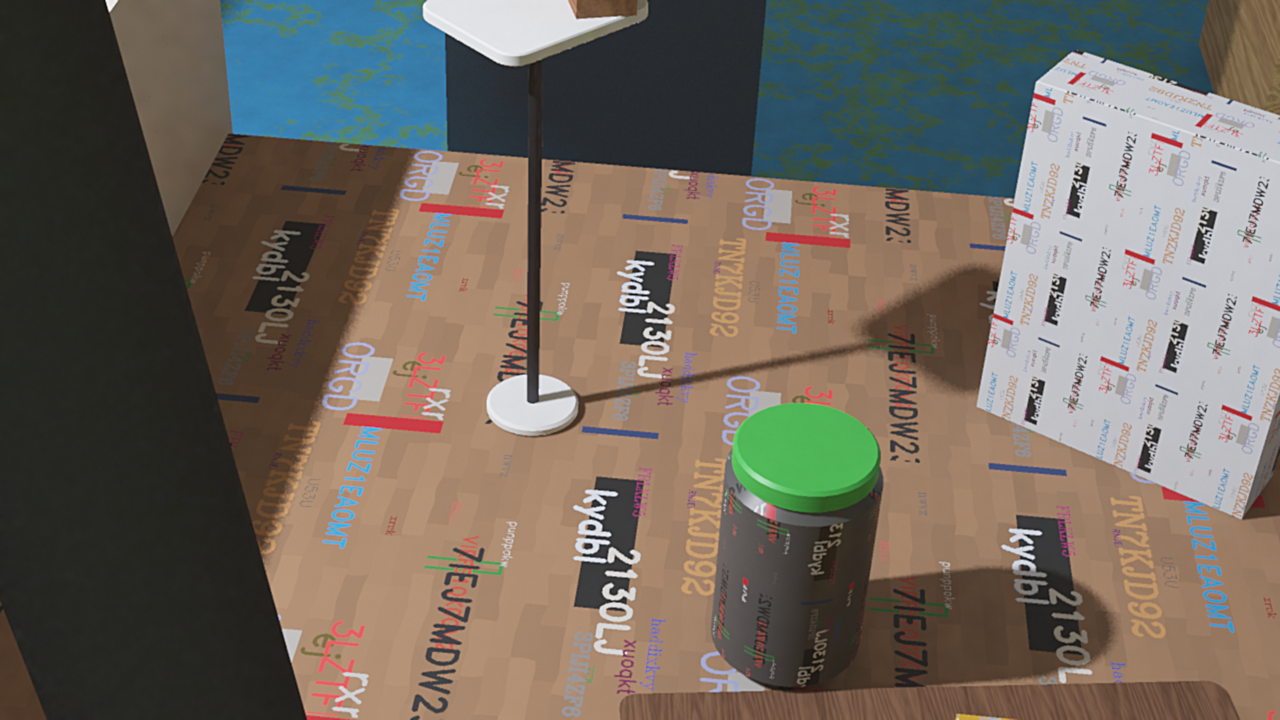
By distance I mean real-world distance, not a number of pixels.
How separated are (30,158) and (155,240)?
52 millimetres

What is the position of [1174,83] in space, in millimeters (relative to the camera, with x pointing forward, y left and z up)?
(1186, -331, 171)

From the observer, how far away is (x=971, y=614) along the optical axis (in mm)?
1164

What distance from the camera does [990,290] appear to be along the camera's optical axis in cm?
145.1

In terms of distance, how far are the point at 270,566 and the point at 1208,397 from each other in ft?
1.964

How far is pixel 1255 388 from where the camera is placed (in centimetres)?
119.3

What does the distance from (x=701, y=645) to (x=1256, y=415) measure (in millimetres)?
382

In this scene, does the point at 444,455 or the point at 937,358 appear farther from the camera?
the point at 937,358

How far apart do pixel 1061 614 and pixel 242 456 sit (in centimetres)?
53.4

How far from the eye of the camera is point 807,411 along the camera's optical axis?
3.526ft

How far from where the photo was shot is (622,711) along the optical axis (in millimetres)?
1086

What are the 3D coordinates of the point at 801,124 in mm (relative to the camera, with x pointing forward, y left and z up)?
(3015, -255, 371)

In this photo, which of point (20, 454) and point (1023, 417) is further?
point (1023, 417)

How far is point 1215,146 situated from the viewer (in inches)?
44.53

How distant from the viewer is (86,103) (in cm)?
48.1

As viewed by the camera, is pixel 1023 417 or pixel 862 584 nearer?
pixel 862 584

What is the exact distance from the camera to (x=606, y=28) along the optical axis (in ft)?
3.660
